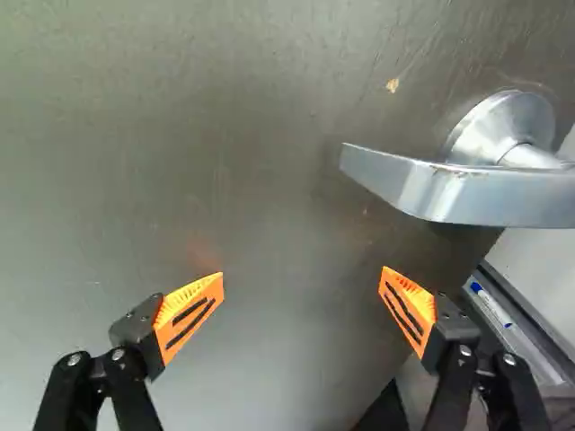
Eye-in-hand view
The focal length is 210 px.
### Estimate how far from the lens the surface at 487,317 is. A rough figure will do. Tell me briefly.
Looks like 47 cm.

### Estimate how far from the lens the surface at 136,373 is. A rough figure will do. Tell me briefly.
Looks like 9 cm.

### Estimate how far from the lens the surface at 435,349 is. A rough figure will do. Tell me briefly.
Looks like 11 cm.

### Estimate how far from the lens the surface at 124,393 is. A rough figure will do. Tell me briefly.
Looks like 9 cm.

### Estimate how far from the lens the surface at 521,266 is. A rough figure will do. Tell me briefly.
Looks like 47 cm.

